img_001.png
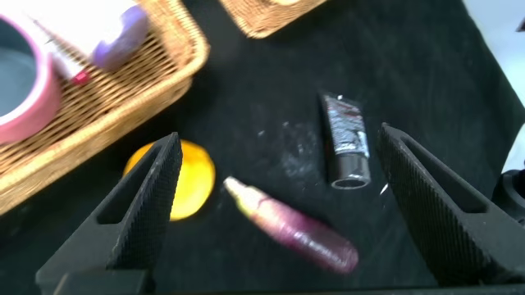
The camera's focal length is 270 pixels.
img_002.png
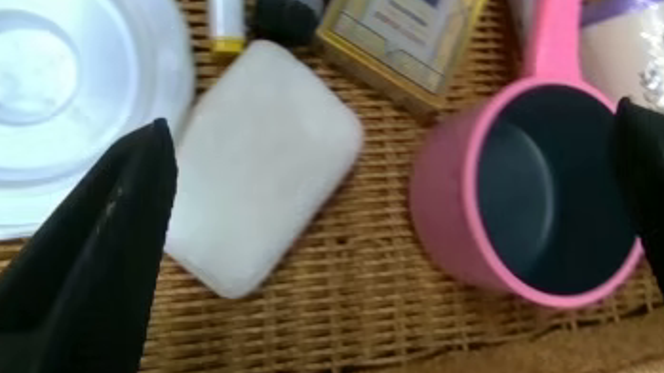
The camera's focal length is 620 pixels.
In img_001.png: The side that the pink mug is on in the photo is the left.
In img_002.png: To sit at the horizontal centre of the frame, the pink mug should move left.
